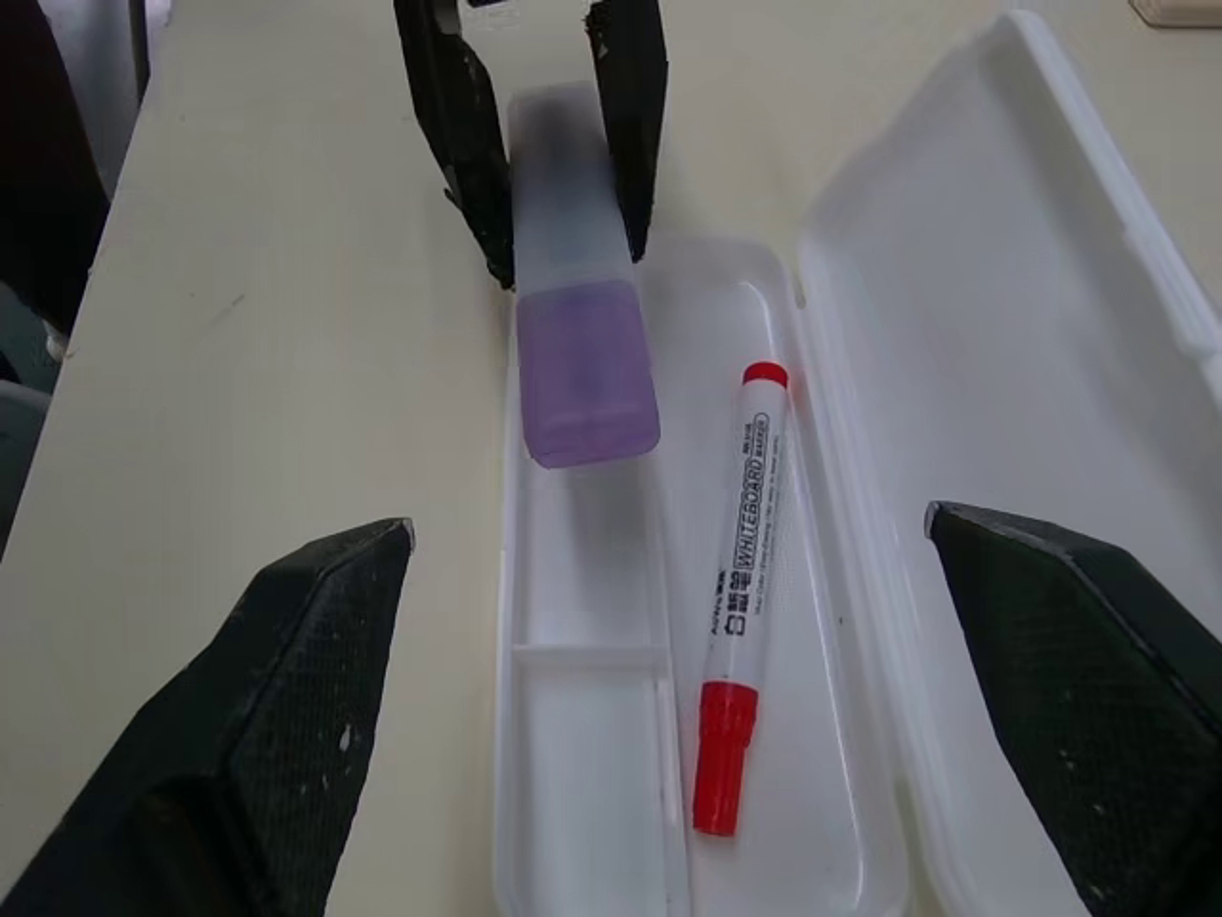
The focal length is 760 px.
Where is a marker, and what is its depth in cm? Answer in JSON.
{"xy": [739, 621], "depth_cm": 18.3}
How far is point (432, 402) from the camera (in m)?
0.219
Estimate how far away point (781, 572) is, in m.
0.201
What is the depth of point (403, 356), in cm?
22.6
